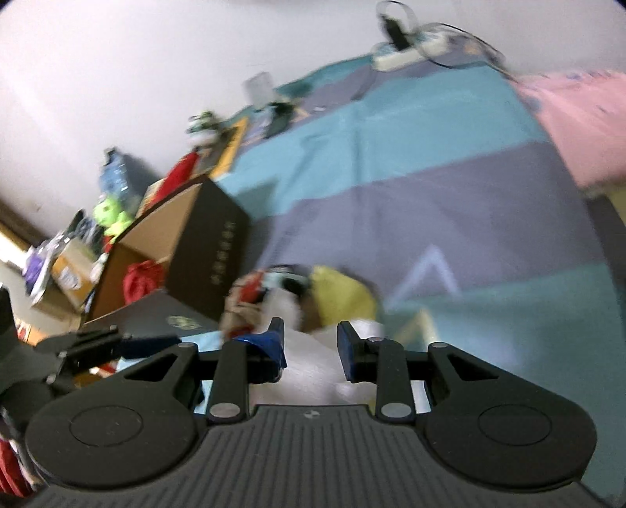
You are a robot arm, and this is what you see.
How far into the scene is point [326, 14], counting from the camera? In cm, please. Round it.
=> Measured from the camera, point [326, 14] is 46 centimetres away.
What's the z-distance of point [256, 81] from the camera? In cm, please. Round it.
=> In camera coordinates, point [256, 81] has a depth of 54 centimetres.
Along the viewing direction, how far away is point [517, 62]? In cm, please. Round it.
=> In this image, the depth of point [517, 62] is roughly 43 centimetres.
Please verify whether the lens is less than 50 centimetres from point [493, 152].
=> Yes.
